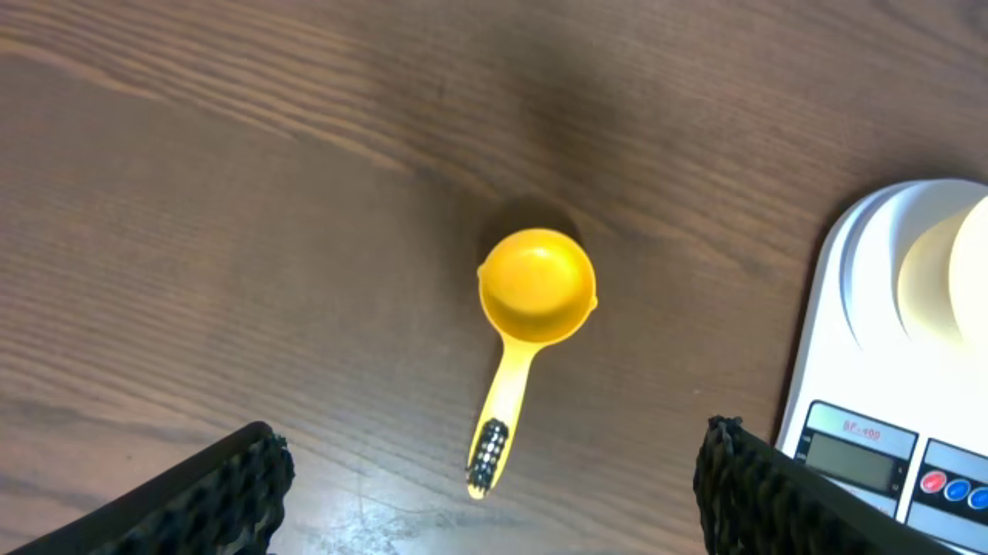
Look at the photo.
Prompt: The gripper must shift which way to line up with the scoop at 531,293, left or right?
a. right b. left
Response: a. right

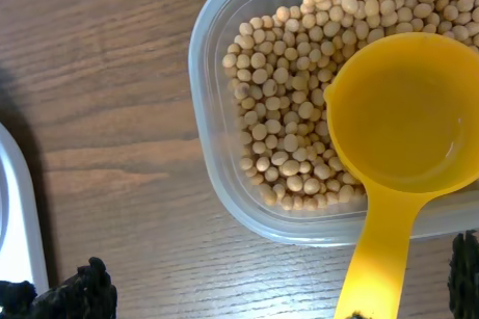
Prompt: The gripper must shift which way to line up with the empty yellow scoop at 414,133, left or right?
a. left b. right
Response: b. right

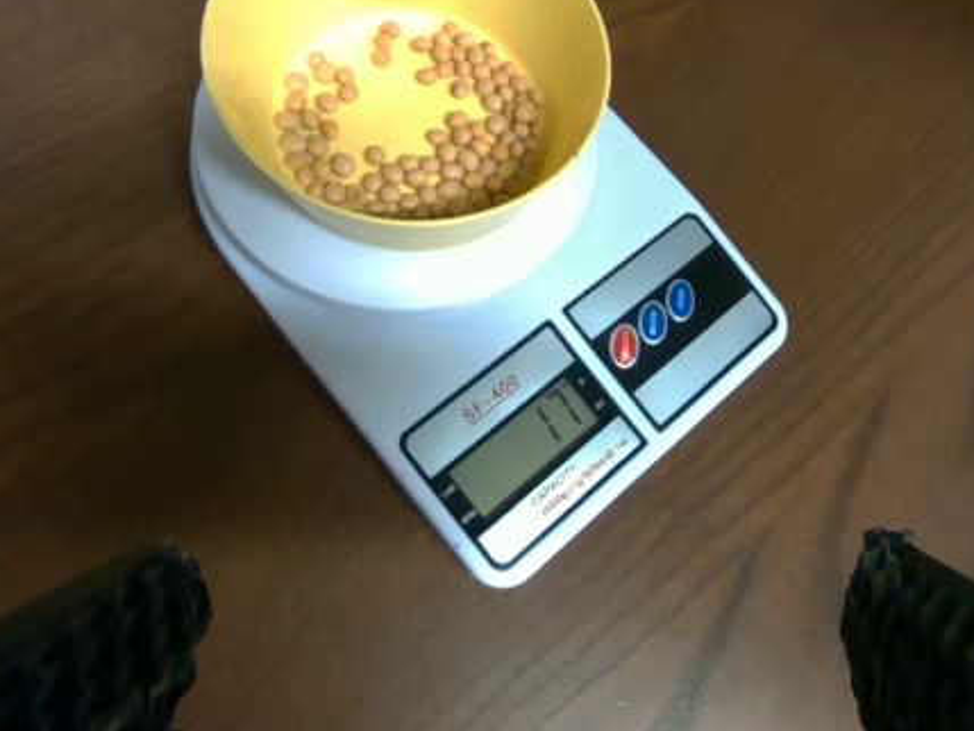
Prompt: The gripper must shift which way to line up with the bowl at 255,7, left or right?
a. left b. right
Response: a. left

